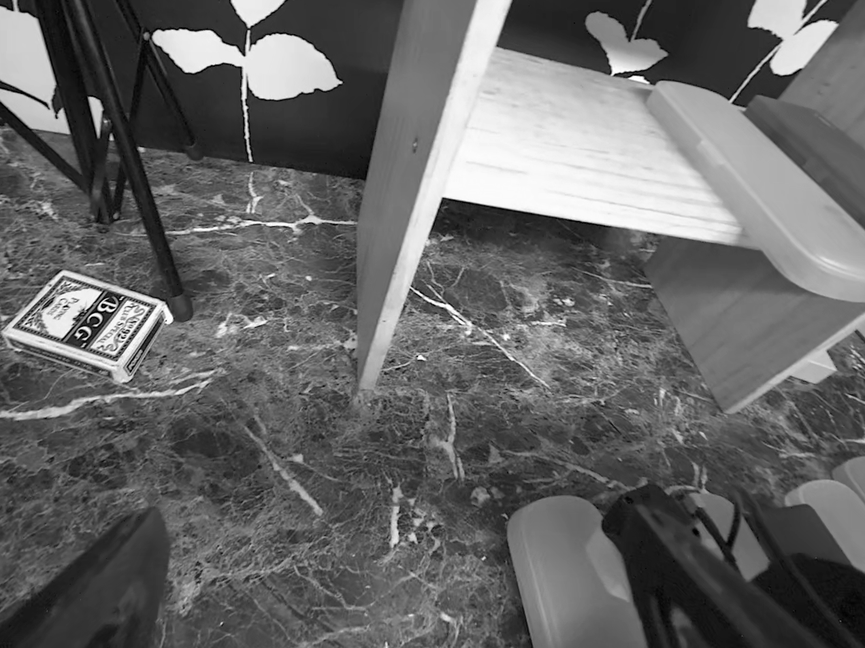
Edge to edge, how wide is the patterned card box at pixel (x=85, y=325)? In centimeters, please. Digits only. 6.8
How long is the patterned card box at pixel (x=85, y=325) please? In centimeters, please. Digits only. 9.6
